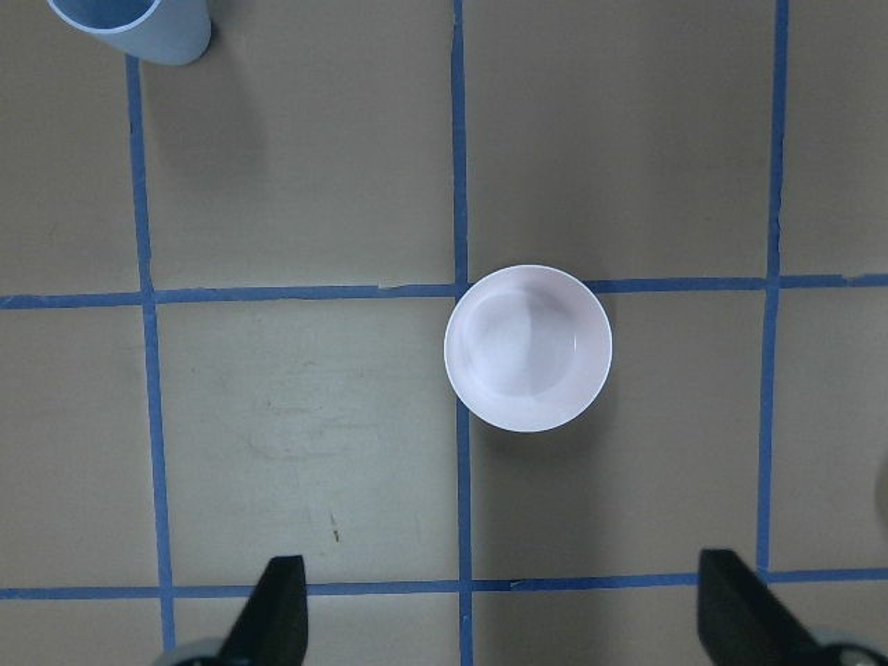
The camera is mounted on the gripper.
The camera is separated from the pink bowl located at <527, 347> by 495 mm.
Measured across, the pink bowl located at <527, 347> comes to 119 mm.
